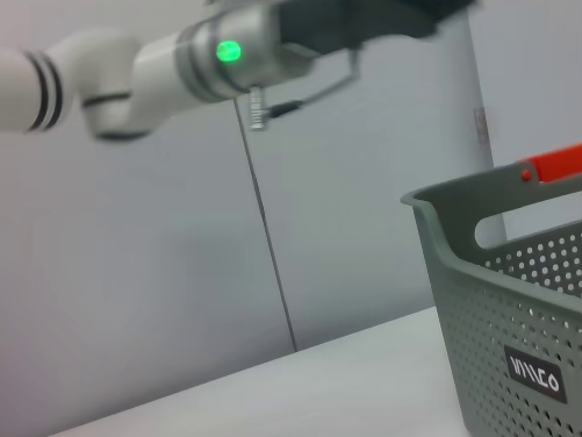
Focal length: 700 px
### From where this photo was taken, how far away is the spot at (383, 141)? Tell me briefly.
86.4 cm or so.

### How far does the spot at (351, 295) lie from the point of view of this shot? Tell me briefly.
Estimated at 88.3 cm.

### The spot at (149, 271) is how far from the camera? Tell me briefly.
Depth: 81.4 cm.

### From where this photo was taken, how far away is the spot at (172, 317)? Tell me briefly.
Close to 82.6 cm.

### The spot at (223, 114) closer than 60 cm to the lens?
No.

